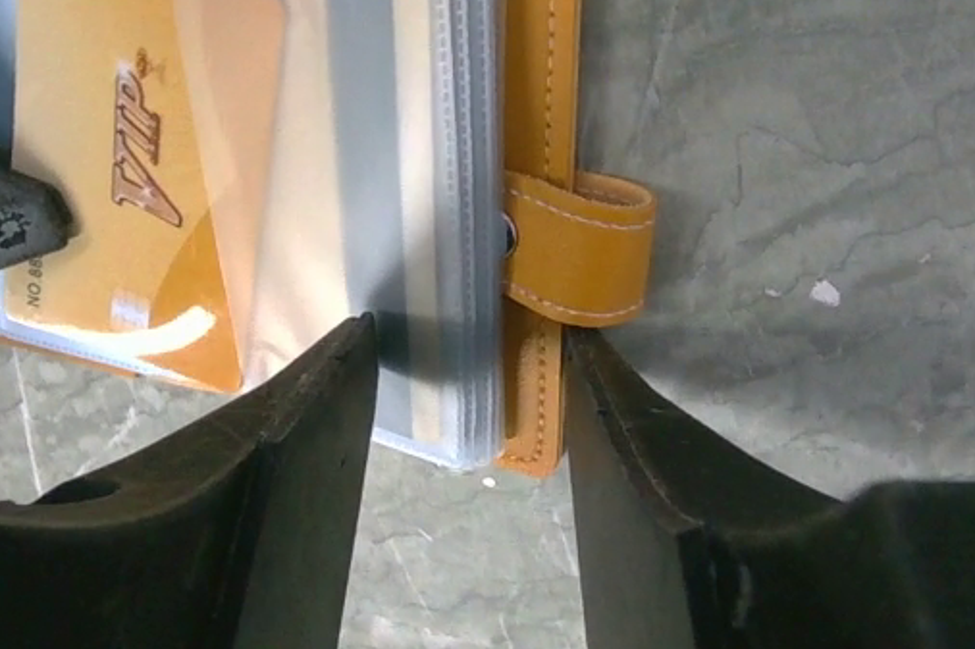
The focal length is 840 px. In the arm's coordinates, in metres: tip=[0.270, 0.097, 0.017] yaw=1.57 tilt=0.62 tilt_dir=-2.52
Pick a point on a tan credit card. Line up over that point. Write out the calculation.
Tan credit card: pixel (147, 39)
Where the gripper would land: (468, 337)
Gap right in the image ≈ -0.059 m
Gap up in the image ≈ 0.051 m
Image right, in the arm's axes = (cos(yaw), sin(yaw)) = (cos(1.57), sin(1.57)) = (0.001, 1.000)
Image up, in the arm's axes = (-sin(yaw), cos(yaw)) = (-1.000, 0.001)
Move = gap right · image right + gap up · image up = -0.059 · (0.001, 1.000) + 0.051 · (-1.000, 0.001) = (-0.051, -0.059) m
New position = tip + move = (0.270, 0.097) + (-0.051, -0.059) = (0.219, 0.038) m
Length of the move = √((-0.051)² + (-0.059)²) = 0.078 m
Lined up already (within 0.02 m)? 0.078 ≥ 0.02, so no
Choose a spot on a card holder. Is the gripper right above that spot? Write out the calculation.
Card holder: pixel (584, 212)
Where the gripper would land: (468, 337)
Gap right in the image ≈ 0.020 m
Gap up in the image ≈ 0.027 m
Image right, in the arm's axes = (cos(yaw), sin(yaw)) = (cos(1.57), sin(1.57)) = (0.001, 1.000)
Image up, in the arm's axes = (-sin(yaw), cos(yaw)) = (-1.000, 0.001)
Move = gap right · image right + gap up · image up = 0.020 · (0.001, 1.000) + 0.027 · (-1.000, 0.001) = (-0.027, 0.020) m
New position = tip + move = (0.270, 0.097) + (-0.027, 0.020) = (0.243, 0.117) m
Length of the move = √((-0.027)² + 0.020²) = 0.034 m
Lined up (within 0.02 m)? 0.034 ≥ 0.02, so no
